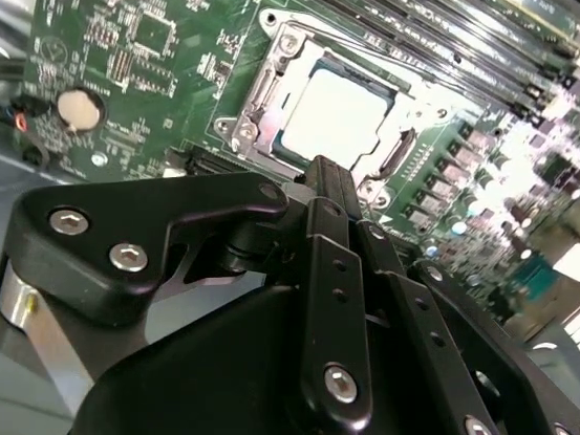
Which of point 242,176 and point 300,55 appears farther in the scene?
point 300,55

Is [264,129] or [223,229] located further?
[264,129]

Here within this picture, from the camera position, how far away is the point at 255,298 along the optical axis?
85 millimetres

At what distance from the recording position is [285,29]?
7.19 inches

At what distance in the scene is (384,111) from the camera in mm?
198

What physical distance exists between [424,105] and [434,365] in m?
0.152

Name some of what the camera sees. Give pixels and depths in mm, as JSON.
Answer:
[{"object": "cpu", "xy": [335, 117], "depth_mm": 199}]

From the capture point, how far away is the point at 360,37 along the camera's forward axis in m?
0.186

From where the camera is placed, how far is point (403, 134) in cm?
20.9

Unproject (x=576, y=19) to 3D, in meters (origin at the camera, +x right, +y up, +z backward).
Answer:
(0.129, 0.089, -0.181)

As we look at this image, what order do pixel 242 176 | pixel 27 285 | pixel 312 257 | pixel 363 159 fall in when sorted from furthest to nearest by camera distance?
pixel 363 159
pixel 242 176
pixel 312 257
pixel 27 285

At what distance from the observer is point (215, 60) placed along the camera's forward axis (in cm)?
19.5

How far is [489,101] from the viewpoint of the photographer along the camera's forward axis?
200 mm

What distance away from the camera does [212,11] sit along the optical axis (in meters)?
0.184

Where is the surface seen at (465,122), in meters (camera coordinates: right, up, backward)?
(0.089, 0.048, -0.207)

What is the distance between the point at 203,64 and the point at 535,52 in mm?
155

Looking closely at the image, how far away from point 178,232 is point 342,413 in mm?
50
